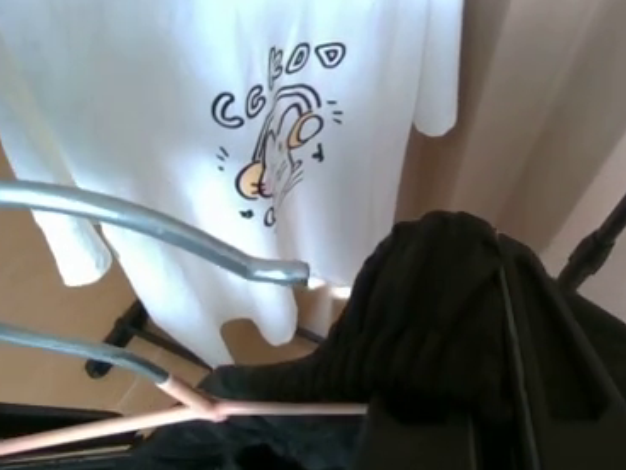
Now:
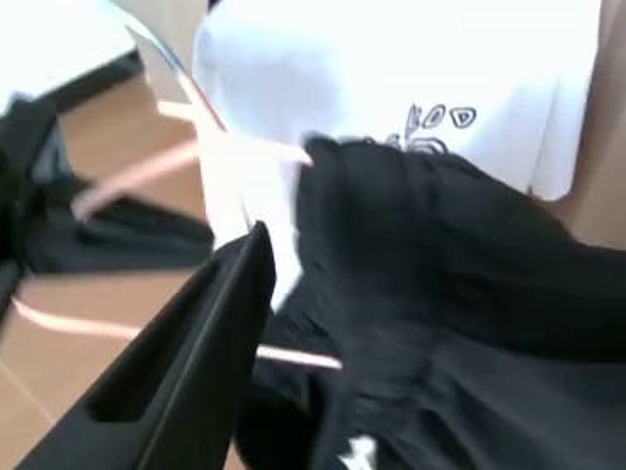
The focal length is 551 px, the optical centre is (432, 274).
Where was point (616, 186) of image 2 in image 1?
[501, 110]
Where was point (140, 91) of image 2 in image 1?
out of view
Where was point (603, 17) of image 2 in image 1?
out of view
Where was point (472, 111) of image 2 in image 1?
[340, 46]
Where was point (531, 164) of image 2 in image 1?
[412, 99]
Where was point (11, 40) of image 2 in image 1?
out of view
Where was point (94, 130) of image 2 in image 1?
out of view
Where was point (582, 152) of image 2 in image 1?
[462, 78]
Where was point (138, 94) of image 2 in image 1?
out of view
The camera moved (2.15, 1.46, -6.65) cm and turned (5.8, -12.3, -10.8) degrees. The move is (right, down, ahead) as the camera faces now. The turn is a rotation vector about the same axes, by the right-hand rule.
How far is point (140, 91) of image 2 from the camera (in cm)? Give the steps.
Same point in image 1: out of view, so can't triangulate
Depth by eye ≈ 191.2 cm
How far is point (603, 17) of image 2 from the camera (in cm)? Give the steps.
Same point in image 1: out of view, so can't triangulate
Depth by eye ≈ 65.0 cm
